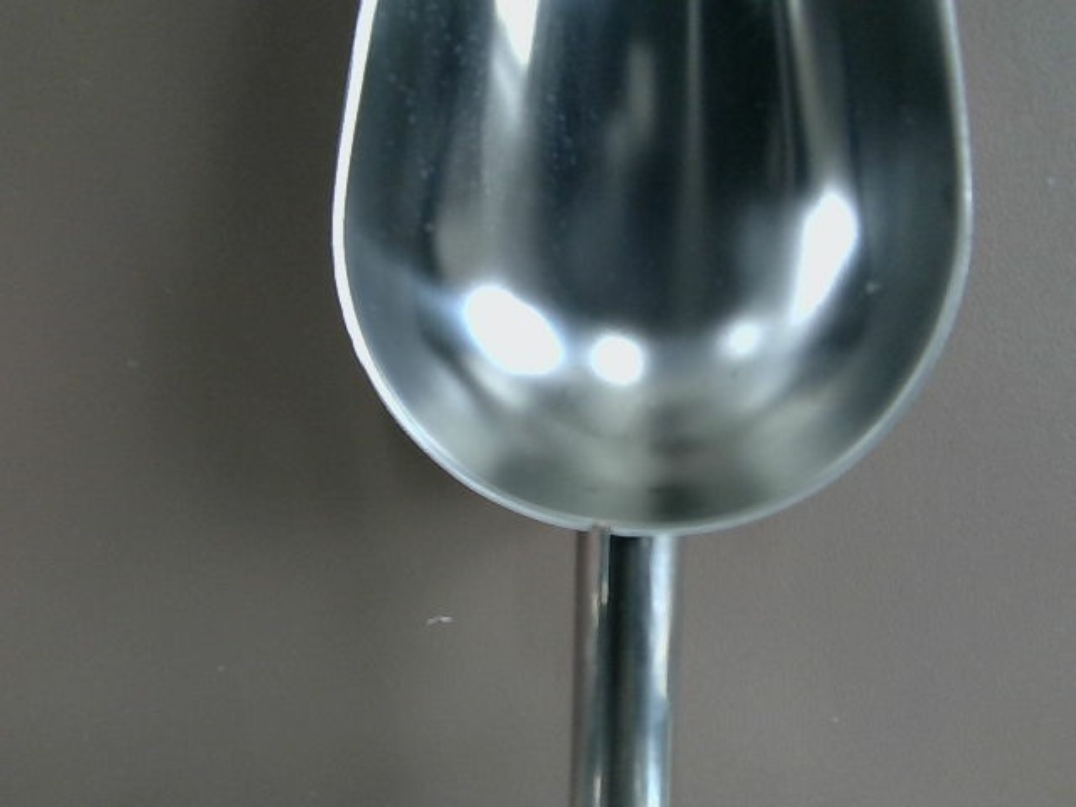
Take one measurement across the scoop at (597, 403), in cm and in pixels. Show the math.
Physical size ≈ 9.0 cm
Endpoints: (385, 403), (907, 403)
Size in the image = 907 − 385 = 522 px
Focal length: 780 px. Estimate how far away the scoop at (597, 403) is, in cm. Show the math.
Distance = focal length × physical size ÷ size in the image = 780 × 9.0 ÷ 522 = 13.4 cm
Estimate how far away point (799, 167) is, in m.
0.14
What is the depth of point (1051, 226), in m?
0.15
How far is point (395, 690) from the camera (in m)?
0.19
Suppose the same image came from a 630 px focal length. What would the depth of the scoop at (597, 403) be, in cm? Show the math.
Distance = focal length × physical size ÷ size in the image = 630 × 9.0 ÷ 522 = 10.9 cm
